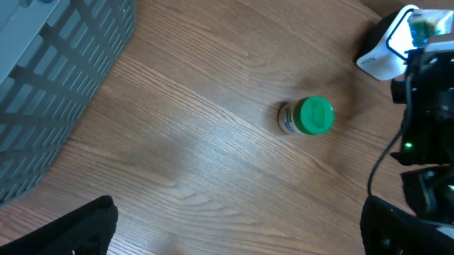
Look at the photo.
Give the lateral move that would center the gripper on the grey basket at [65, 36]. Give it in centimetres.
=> Should be 13.6 centimetres to the left.
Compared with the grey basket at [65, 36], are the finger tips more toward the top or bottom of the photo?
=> The finger tips are closer to the bottom edge than the grey basket at [65, 36].
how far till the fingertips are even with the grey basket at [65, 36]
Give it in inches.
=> 5.3 inches along the approach axis.
